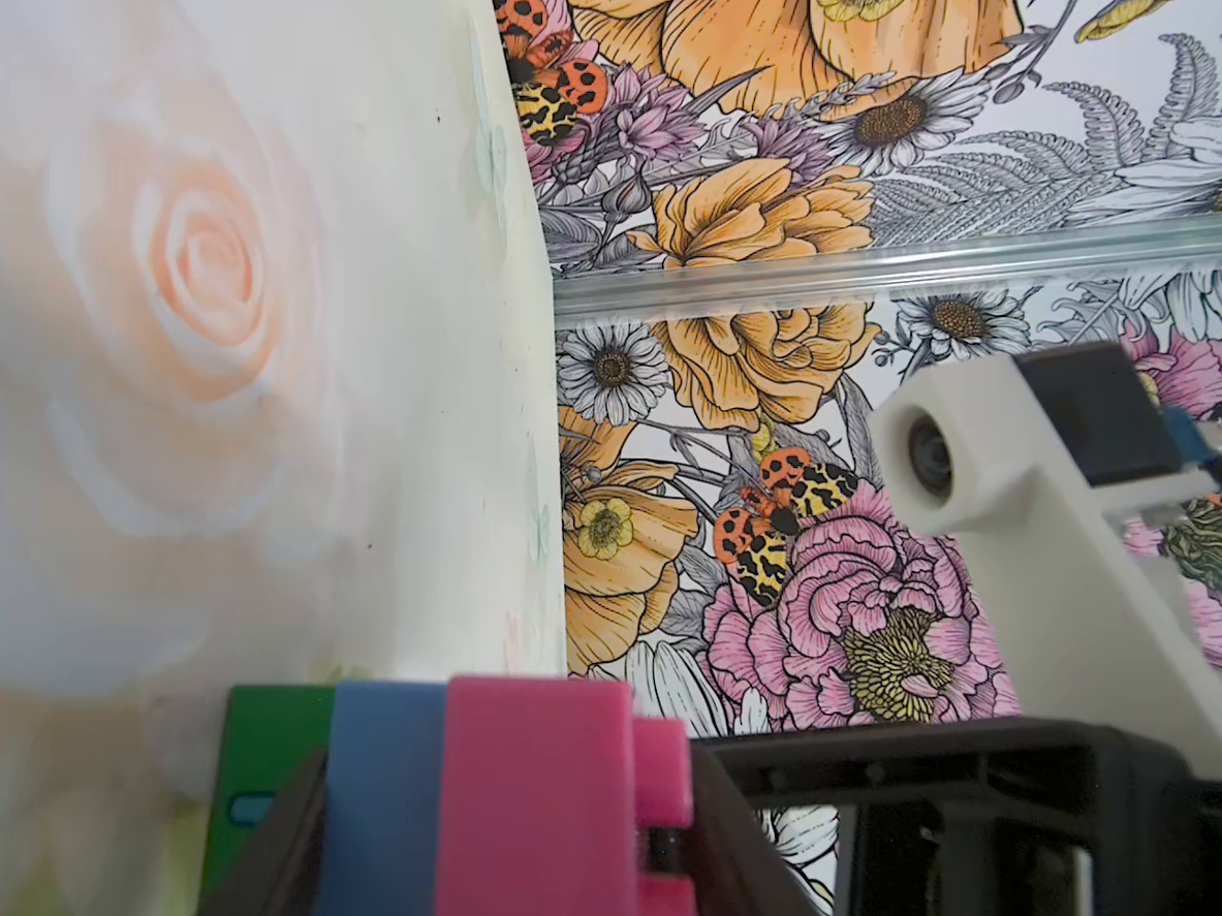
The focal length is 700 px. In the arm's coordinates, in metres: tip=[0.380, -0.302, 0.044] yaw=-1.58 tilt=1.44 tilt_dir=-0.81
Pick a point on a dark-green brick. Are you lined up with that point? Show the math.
Dark-green brick: at (272, 744)
Going straight down, the gripper lands at: (288, 783)
Offset right in the picture ~ -0.002 m
Offset up in the picture ~ 0.005 m
Picture right, in the arm's axes = (cos(yaw), sin(yaw)) = (cos(-1.58), sin(-1.58)) = (-0.009, -1.000)
Picture up, in the arm's axes = (-sin(yaw), cos(yaw)) = (1.000, -0.009)
Move = offset right * picture right + offset up * picture up = -0.002 * (-0.009, -1.000) + 0.005 * (1.000, -0.009) = (0.005, 0.002) m
New position = tip + move = (0.380, -0.302) + (0.005, 0.002) = (0.385, -0.300) m
Distance to move = sqrt(0.005**2 + 0.002**2) = 0.005 m
Lined up (within 0.02 m)? 0.005 < 0.02, so yes
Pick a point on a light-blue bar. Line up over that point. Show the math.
Light-blue bar: at (380, 818)
Going straight down, the gripper lands at: (288, 783)
Offset right in the picture ~ -0.023 m (measured in the arm's xy plane; from this camera angle, the point appears right of the landing spot)
Offset up in the picture ~ 0.001 m
Picture right, in the arm's axes = (cos(yaw), sin(yaw)) = (cos(-1.58), sin(-1.58)) = (-0.009, -1.000)
Picture up, in the arm's axes = (-sin(yaw), cos(yaw)) = (1.000, -0.009)
Move = offset right * picture right + offset up * picture up = -0.023 * (-0.009, -1.000) + 0.001 * (1.000, -0.009) = (0.001, 0.023) m
New position = tip + move = (0.380, -0.302) + (0.001, 0.023) = (0.381, -0.279) m
Distance to move = sqrt(0.001**2 + 0.023**2) = 0.023 m
Lined up before the move (within 0.02 m)? 0.023 >= 0.02, so no
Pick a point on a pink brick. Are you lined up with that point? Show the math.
Pink brick: at (541, 851)
Going straight down, the gripper lands at: (288, 783)
Offset right in the picture ~ -0.033 m (measured in the arm's xy plane; from this camera angle, the point appears right of the landing spot)
Offset up in the picture ~ 0.002 m
Picture right, in the arm's axes = (cos(yaw), sin(yaw)) = (cos(-1.58), sin(-1.58)) = (-0.009, -1.000)
Picture up, in the arm's axes = (-sin(yaw), cos(yaw)) = (1.000, -0.009)
Move = offset right * picture right + offset up * picture up = -0.033 * (-0.009, -1.000) + 0.002 * (1.000, -0.009) = (0.002, 0.033) m
New position = tip + move = (0.380, -0.302) + (0.002, 0.033) = (0.382, -0.269) m
Distance to move = sqrt(0.002**2 + 0.033**2) = 0.033 m
Lined up (within 0.02 m)? 0.033 >= 0.02, so no
